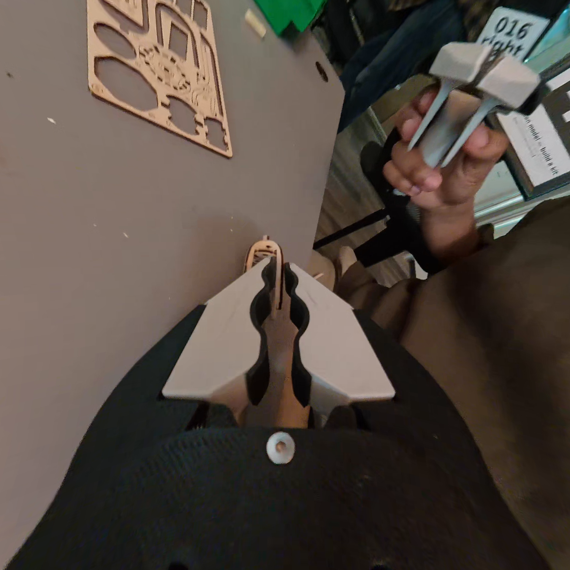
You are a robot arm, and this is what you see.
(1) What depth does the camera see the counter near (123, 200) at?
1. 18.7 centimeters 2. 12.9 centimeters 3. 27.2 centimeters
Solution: 2
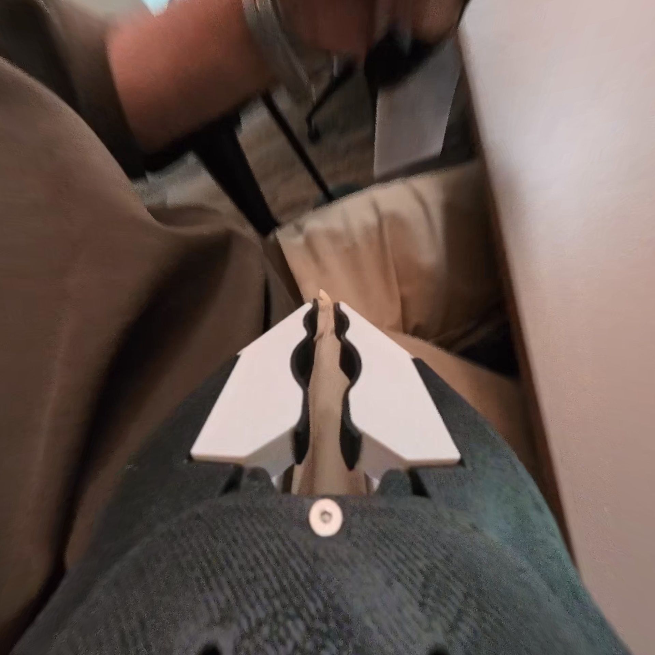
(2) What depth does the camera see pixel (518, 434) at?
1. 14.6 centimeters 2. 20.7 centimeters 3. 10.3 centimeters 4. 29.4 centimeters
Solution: 1
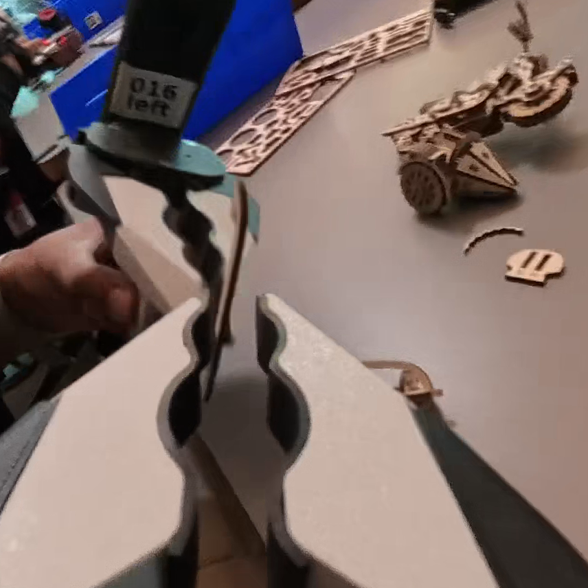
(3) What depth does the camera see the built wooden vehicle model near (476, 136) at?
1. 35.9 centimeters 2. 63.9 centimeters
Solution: 1
